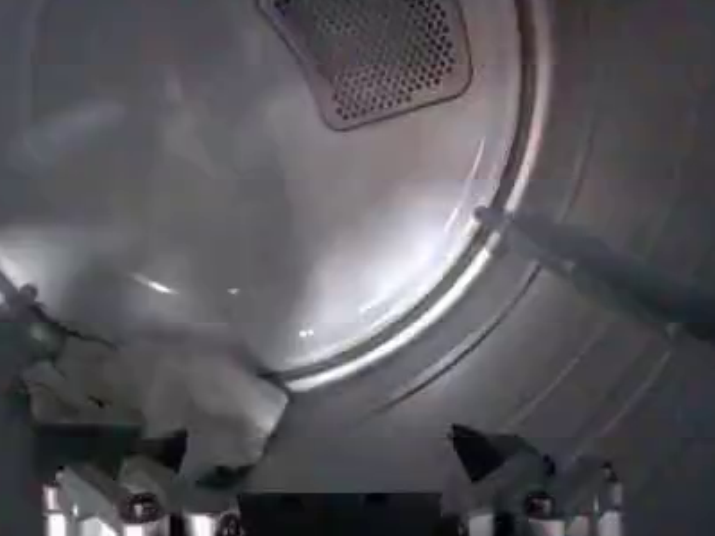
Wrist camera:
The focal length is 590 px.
Estimate the camera's range to the surface at x=366, y=190. A rough figure will do. Spell it out. -> fifty-eight centimetres
How far into the scene is the surface at x=438, y=131, counting from the camera? A rough figure will do. Spell it out. -> fifty-seven centimetres
What distance separates the surface at x=468, y=216 from the camera? A rough figure will do. Spell it out. -> fifty-eight centimetres
